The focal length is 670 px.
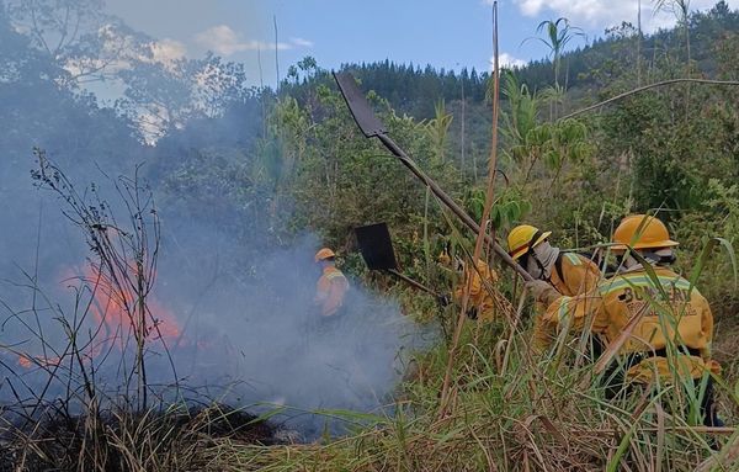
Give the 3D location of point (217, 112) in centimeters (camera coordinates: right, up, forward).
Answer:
(-135, 110, 595)

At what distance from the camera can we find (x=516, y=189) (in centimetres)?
740

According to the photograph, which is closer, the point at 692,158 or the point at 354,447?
the point at 354,447

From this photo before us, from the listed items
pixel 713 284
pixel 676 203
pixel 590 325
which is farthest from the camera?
pixel 676 203

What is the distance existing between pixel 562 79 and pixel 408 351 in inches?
884

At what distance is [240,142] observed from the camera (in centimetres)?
625

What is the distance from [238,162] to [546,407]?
470 centimetres

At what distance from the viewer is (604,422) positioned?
71.9 inches

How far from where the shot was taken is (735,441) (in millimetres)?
1523

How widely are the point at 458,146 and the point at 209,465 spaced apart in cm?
1288

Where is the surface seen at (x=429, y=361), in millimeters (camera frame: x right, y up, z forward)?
(336, -707, 3754)

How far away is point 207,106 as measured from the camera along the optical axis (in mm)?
5844

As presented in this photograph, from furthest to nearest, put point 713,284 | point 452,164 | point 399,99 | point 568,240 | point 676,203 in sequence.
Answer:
point 399,99 → point 452,164 → point 676,203 → point 568,240 → point 713,284

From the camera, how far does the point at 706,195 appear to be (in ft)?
22.6

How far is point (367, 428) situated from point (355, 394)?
83.5 inches

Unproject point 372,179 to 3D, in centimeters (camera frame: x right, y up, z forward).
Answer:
(4, 75, 883)

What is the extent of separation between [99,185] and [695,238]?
5.18 m

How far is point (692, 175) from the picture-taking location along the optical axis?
24.1ft

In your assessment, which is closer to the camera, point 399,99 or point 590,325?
point 590,325

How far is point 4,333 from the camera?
14.6 feet

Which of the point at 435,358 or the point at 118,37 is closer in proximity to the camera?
the point at 435,358

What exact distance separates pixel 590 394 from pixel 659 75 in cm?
802

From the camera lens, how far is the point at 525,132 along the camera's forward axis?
934 cm
